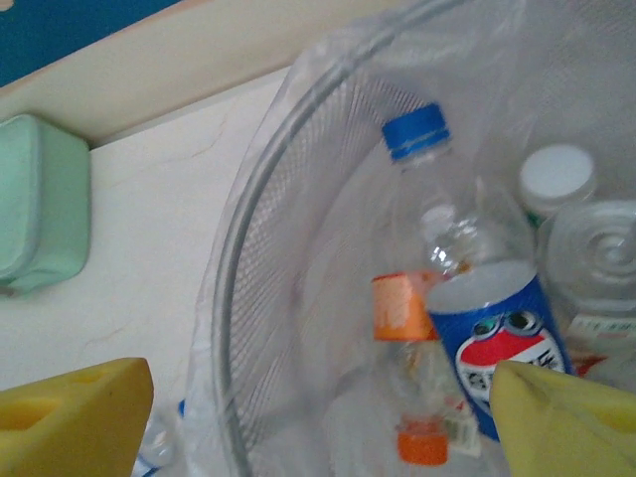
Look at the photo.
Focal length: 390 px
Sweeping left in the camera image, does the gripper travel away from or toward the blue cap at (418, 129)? away from
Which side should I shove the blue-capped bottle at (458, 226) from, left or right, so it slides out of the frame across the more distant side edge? right
